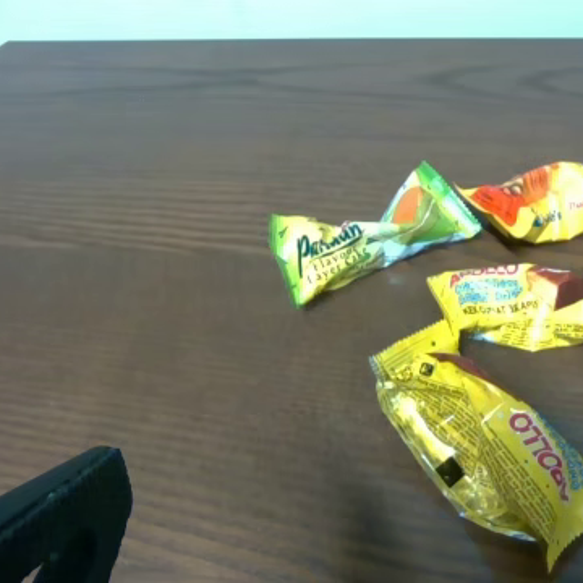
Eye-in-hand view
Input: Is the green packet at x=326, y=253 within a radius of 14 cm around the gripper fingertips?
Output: No.
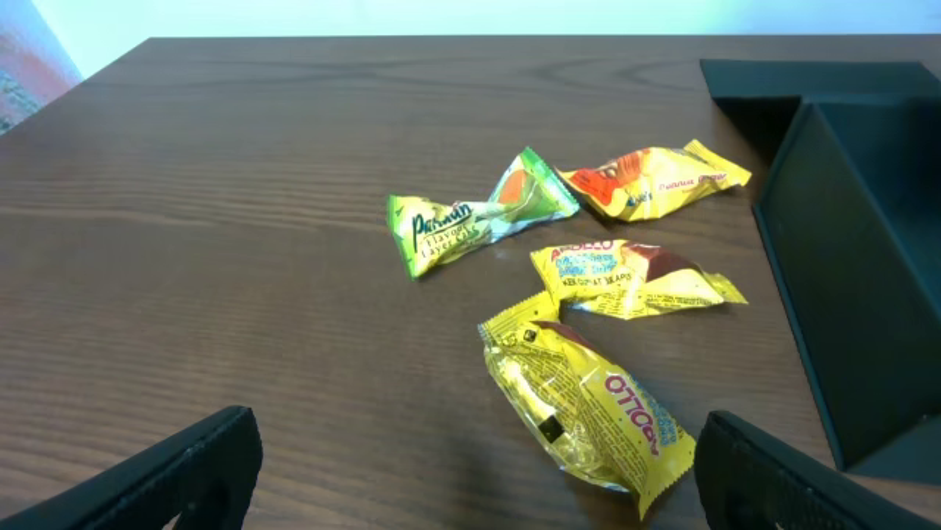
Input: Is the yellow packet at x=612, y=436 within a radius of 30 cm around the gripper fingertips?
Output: Yes.
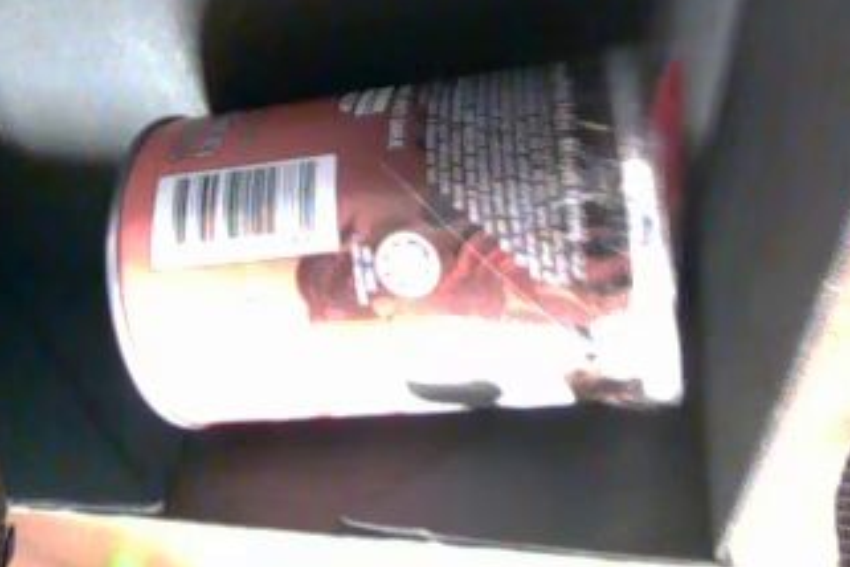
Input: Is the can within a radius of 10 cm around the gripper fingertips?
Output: Yes.
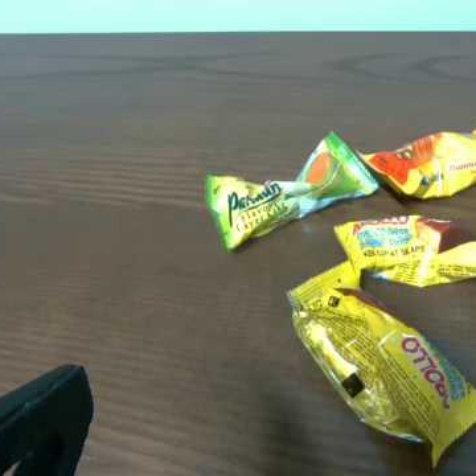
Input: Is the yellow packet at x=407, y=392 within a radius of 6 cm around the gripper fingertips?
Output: No.
